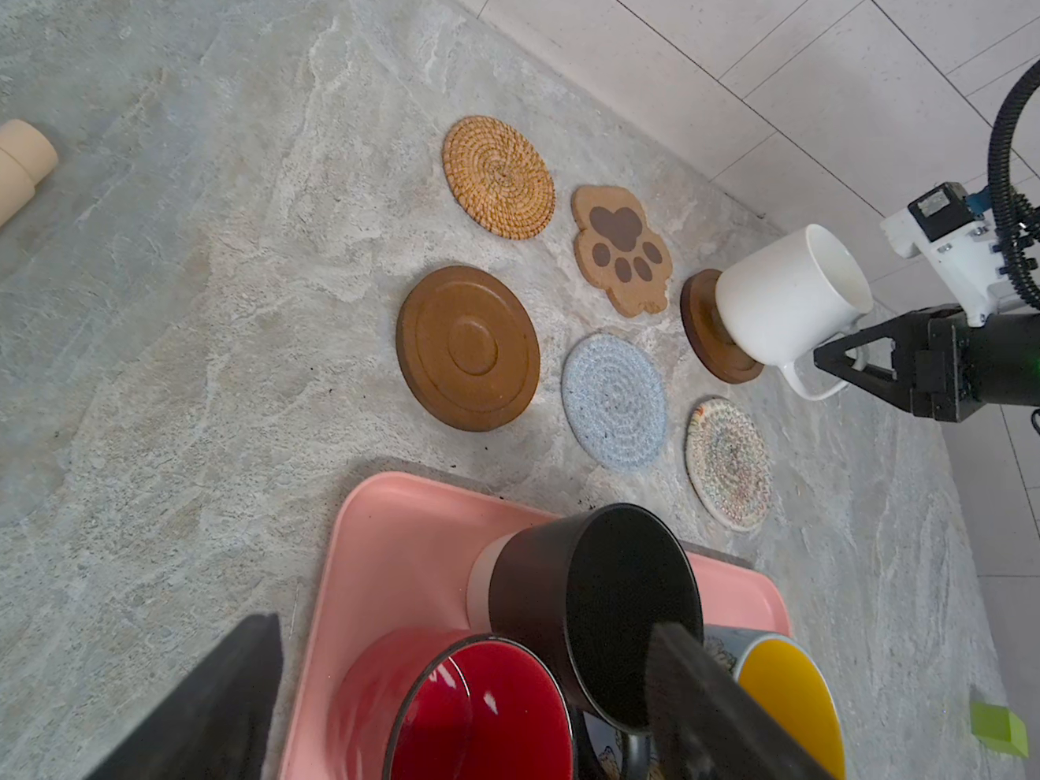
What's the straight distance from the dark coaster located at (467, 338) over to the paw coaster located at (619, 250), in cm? Roughly 19.5cm.
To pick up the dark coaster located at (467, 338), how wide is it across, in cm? Roughly 10.8cm.
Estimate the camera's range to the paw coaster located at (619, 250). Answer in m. Roughly 0.481m.
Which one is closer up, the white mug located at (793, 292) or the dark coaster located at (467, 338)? The dark coaster.
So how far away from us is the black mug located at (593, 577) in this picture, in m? Roughly 0.301m.
